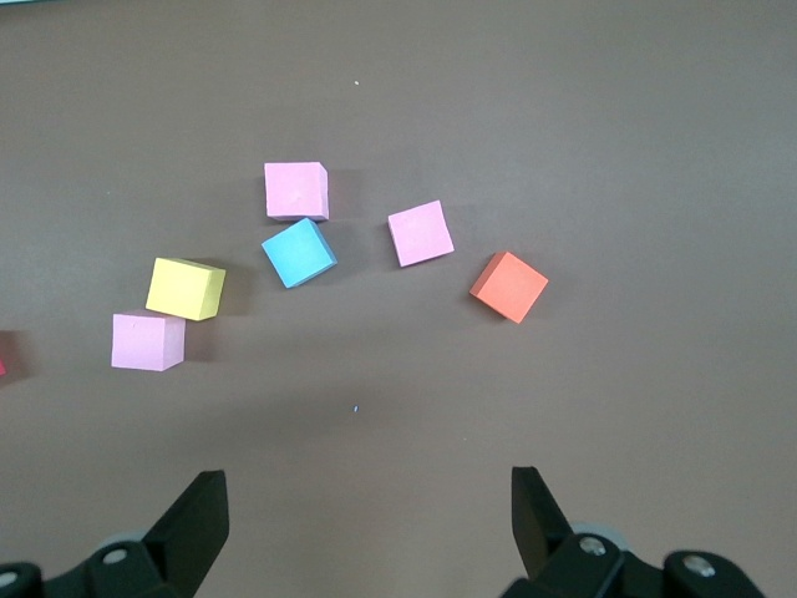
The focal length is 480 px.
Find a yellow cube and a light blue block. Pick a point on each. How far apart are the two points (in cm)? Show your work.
Yellow cube: pixel (183, 287), depth ≈ 55.0 cm
Light blue block: pixel (300, 254), depth ≈ 55.3 cm
Difference across the image ≈ 13.9 cm
Depth difference = 55.3 - 55.0 = 0.3 cm
Distance = sqrt(difference across the image^2 + depth difference^2) = sqrt(13.9^2 + 0.3^2) = 13.9 cm
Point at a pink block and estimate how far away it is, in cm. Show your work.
Pixel: (419, 229)
Edges: (394, 241), (445, 226)
Apparent size = sqrt((445 - 394)^2 + (241 - 226)^2) = 53 px
Actual size ≈ 6.1 cm
Distance = focal length * actual size / apparent size = 480 * 6.1 / 53 = 55.2 cm
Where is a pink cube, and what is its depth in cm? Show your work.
Pixel: (294, 183)
Edges: (266, 192), (327, 190)
Apparent size = sqrt((327 - 266)^2 + (192 - 190)^2) = 61 px
Actual size ≈ 6.9 cm
Distance = focal length * actual size / apparent size = 480 * 6.9 / 61 = 54.3 cm
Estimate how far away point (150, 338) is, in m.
0.555
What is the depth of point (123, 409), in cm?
62.1
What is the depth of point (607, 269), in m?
0.612
